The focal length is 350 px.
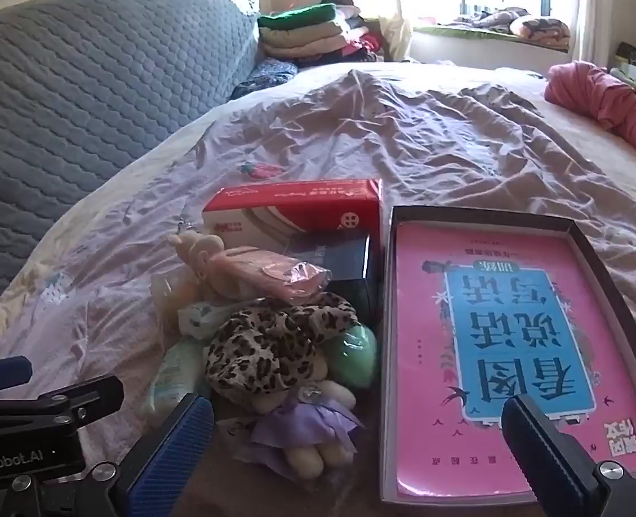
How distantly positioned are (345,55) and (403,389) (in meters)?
1.931

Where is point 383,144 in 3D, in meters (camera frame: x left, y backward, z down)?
(-0.119, -0.633, -0.220)

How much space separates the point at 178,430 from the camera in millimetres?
82

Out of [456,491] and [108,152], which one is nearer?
[456,491]

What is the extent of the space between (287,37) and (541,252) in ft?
6.172

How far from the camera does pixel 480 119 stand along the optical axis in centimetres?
75.0

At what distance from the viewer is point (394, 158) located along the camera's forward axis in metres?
0.602

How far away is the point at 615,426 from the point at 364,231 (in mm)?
274

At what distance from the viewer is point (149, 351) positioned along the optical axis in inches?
11.16

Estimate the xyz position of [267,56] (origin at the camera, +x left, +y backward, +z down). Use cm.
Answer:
(30.8, -168.6, -112.5)

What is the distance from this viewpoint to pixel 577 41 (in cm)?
190.2

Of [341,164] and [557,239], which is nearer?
[557,239]

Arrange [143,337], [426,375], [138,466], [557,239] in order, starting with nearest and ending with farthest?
[138,466] < [426,375] < [143,337] < [557,239]

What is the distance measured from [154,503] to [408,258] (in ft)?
1.043

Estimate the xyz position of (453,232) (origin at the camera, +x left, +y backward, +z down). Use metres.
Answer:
(-0.152, -0.371, -0.031)

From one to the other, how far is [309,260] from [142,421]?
190 mm

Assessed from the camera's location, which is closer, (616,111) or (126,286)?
(126,286)

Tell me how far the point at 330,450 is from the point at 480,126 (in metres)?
0.804

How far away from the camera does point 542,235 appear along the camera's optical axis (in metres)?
0.354

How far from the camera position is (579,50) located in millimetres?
1920

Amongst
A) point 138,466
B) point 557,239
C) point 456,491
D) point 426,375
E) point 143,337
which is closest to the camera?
point 138,466

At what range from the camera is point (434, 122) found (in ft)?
2.554

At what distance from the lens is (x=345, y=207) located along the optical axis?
313mm
